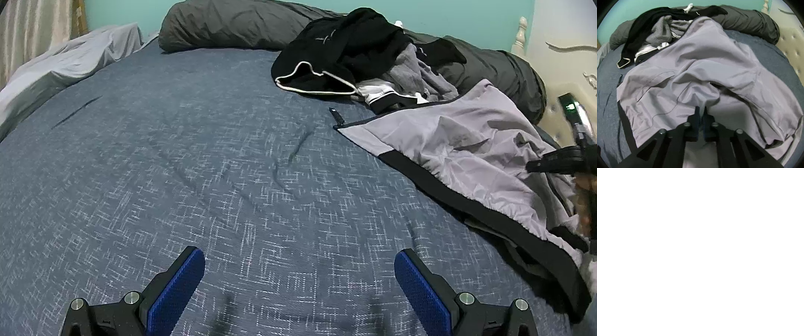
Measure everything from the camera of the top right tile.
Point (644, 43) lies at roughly 9.2 in from the camera.
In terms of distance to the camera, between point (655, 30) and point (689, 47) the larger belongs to point (655, 30).
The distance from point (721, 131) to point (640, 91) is 7.7 in.
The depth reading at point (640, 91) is 6.3 in.
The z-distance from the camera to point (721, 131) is 2.6 in.
